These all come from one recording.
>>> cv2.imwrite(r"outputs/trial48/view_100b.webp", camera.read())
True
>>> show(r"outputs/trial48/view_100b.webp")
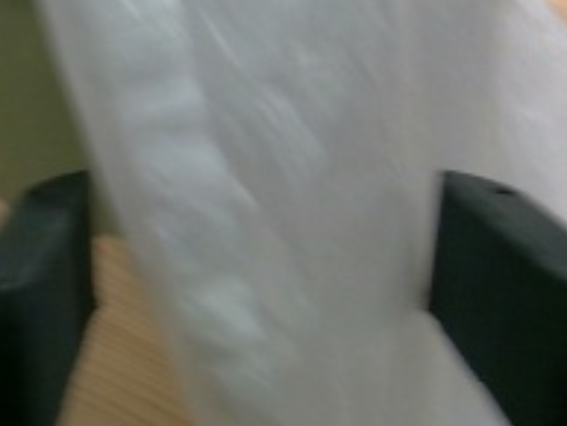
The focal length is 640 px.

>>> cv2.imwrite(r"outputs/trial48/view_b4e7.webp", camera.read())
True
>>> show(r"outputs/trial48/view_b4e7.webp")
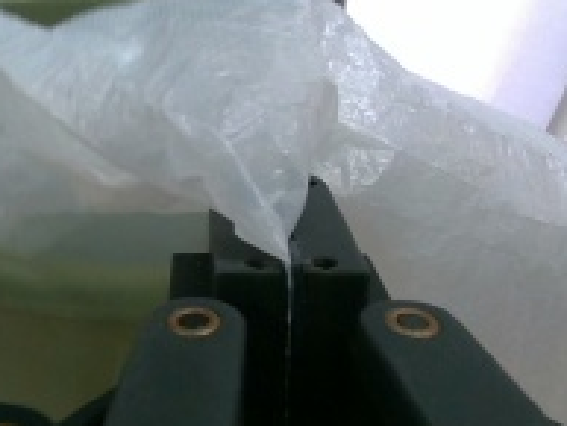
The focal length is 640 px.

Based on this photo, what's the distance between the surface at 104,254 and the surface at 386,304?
0.09 metres
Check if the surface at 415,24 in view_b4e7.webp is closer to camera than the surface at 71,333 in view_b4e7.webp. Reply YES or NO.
NO
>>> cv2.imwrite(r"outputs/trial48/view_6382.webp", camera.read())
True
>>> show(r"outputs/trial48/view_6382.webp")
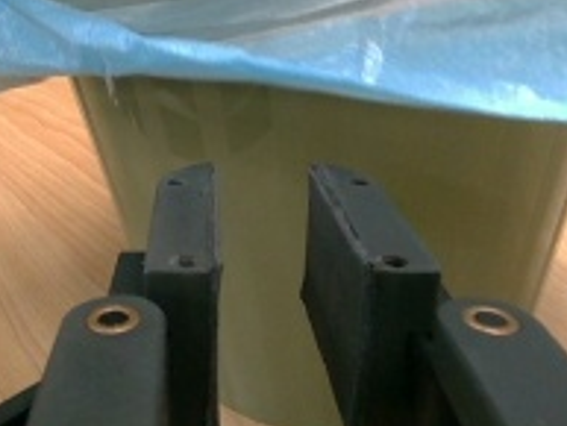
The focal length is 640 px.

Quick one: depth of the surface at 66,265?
0.33 metres
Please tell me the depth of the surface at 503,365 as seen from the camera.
0.07 metres
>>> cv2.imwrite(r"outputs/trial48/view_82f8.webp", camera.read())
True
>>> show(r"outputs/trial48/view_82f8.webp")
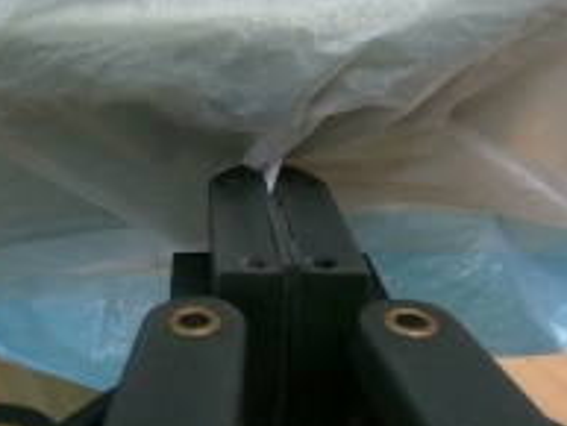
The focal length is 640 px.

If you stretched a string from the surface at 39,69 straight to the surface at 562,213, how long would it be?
0.11 metres
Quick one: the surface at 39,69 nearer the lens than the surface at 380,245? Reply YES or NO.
YES
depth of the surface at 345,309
0.08 metres
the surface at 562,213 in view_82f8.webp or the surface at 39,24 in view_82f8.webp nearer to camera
the surface at 39,24 in view_82f8.webp
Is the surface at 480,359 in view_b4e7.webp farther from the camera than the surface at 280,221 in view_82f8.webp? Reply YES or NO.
NO
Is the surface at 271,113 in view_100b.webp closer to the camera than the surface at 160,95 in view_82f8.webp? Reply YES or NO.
NO
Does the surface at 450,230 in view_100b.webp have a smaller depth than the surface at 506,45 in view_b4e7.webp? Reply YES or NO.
YES
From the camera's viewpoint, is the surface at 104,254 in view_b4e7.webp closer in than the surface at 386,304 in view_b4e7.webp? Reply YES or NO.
NO
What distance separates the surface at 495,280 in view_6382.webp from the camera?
0.21 metres
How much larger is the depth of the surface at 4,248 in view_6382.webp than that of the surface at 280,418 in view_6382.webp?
0.10 metres
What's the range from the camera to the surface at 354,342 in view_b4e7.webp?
0.08 metres
